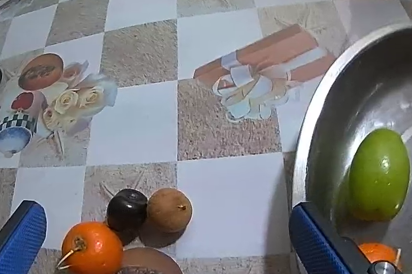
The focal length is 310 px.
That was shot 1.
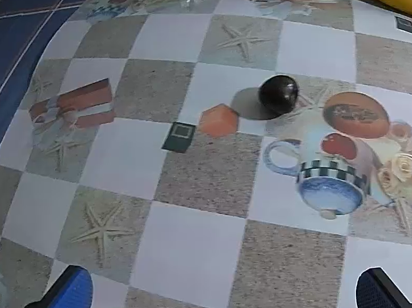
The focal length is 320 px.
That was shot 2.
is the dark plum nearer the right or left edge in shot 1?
left
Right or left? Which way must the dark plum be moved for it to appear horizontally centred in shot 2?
left
